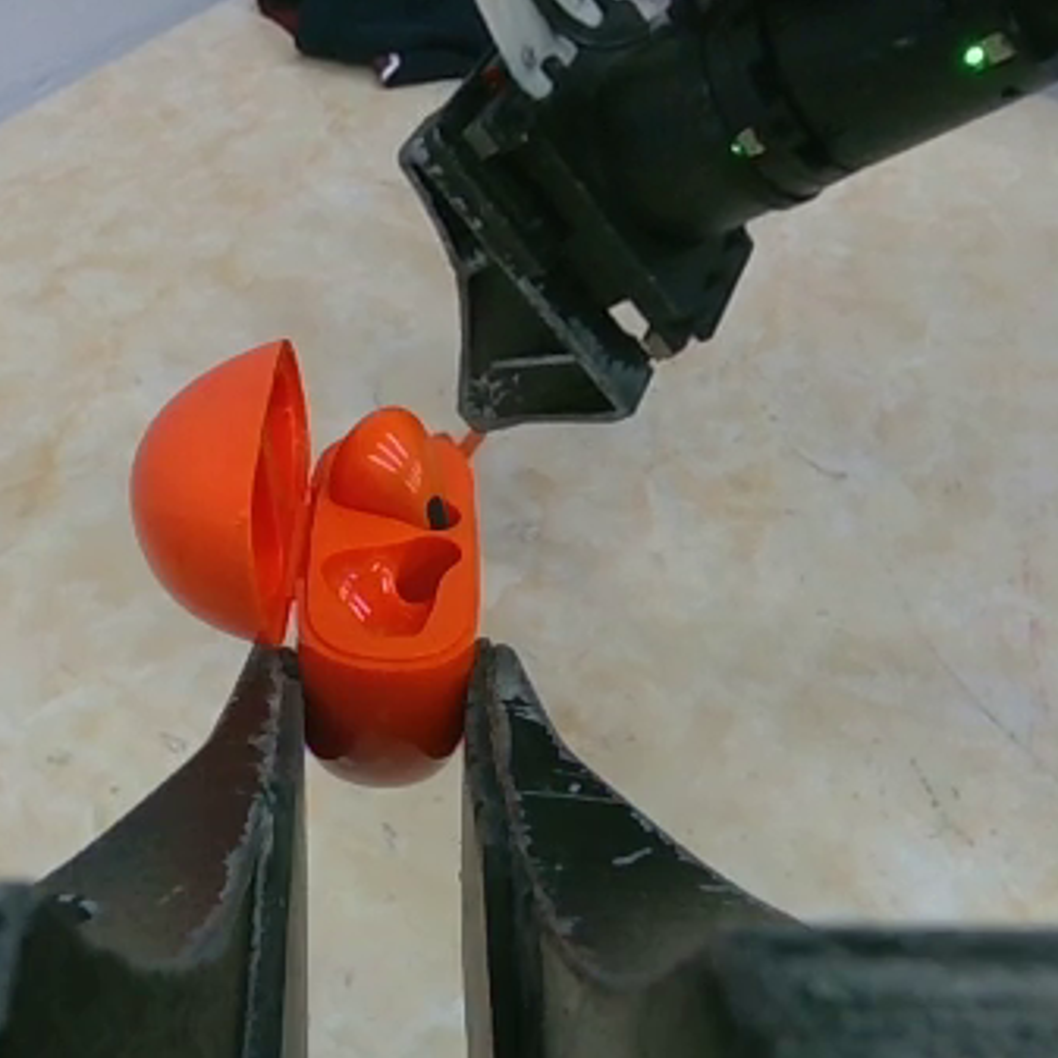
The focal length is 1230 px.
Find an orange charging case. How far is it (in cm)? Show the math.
Position in the image: (350, 550)
Edge pixels: (193, 384), (466, 687)
Size in pixels = sqrt((466 - 193)^2 + (687 - 384)^2) = 408 px
Physical size ≈ 4.7 cm
Depth = focal length * physical size / size in pixels = 1230 * 4.7 / 408 = 14.2 cm
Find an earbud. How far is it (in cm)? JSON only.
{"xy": [384, 469], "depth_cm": 14.6}
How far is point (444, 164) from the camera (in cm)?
32.9
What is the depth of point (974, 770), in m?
0.39
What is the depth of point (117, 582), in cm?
46.3
